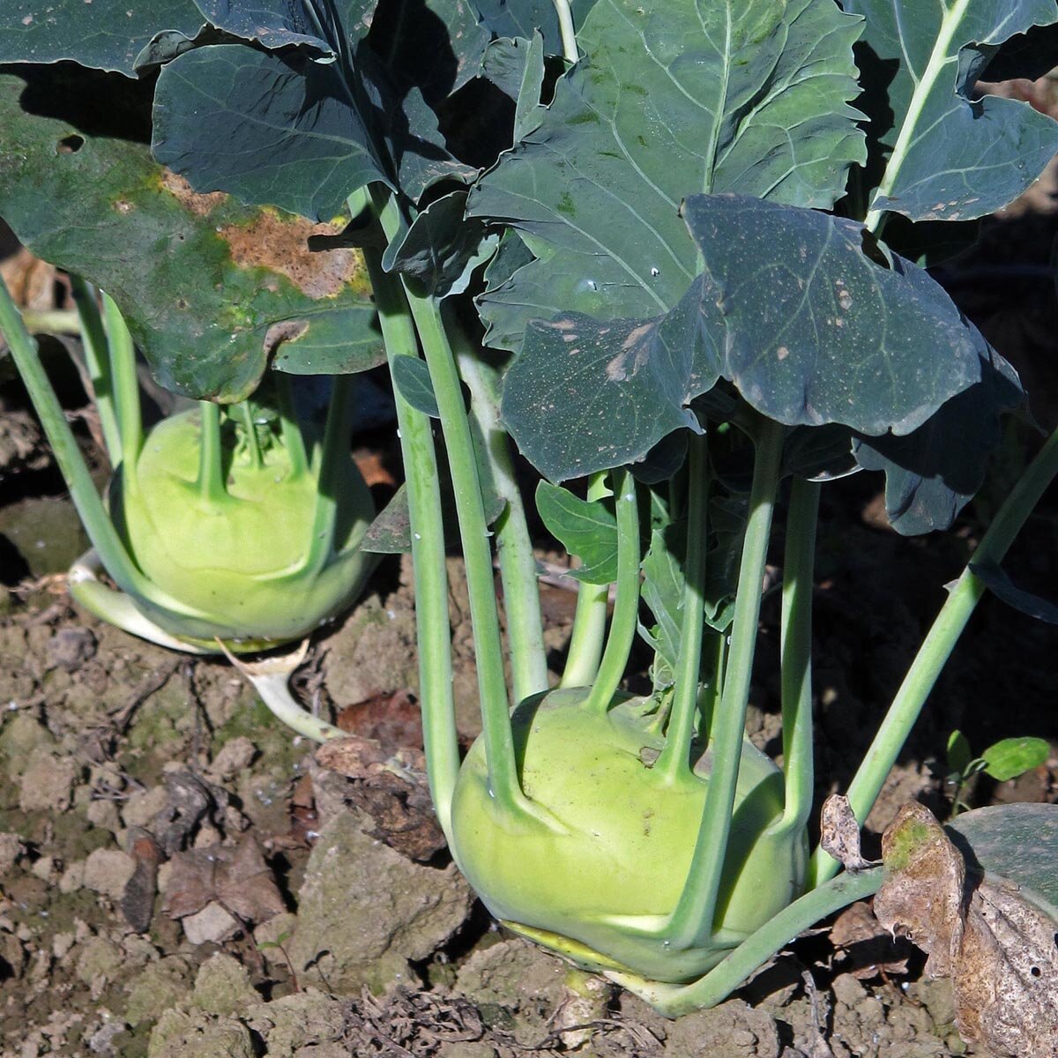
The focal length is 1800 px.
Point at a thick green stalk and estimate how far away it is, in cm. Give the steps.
Pixel: (469, 535)
Opposite edges: (384, 192), (515, 810)
Size in the image = √((515 − 384)² + (810 − 192)²) = 632 px
True size ≈ 15.7 cm
Depth = focal length × true size / size in the image = 1800 × 15.7 / 632 = 44.7 cm
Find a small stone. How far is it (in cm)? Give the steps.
Pixel: (223, 986)
Opposite edges: (197, 975), (259, 1001)
Size in the image = √((259 − 197)² + (1001 − 975)²) = 67 px
True size ≈ 1.9 cm
Depth = focal length × true size / size in the image = 1800 × 1.9 / 67 = 51.0 cm
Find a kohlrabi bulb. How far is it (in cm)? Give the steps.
Pixel: (617, 841)
Opposite edges: (455, 790), (798, 895)
Size in the image = √((798 − 455)² + (895 − 790)²) = 359 px
True size ≈ 9.0 cm
Depth = focal length × true size / size in the image = 1800 × 9.0 / 359 = 45.1 cm
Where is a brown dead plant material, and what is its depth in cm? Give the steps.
Pixel: (387, 793)
Opposite edges: (342, 739), (437, 852)
Size in the image = √((437 − 342)² + (852 − 739)²) = 148 px
True size ≈ 4.4 cm
Depth = focal length × true size / size in the image = 1800 × 4.4 / 148 = 53.5 cm
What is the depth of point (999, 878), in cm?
45.2
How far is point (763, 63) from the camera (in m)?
0.411
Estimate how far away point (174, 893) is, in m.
0.543
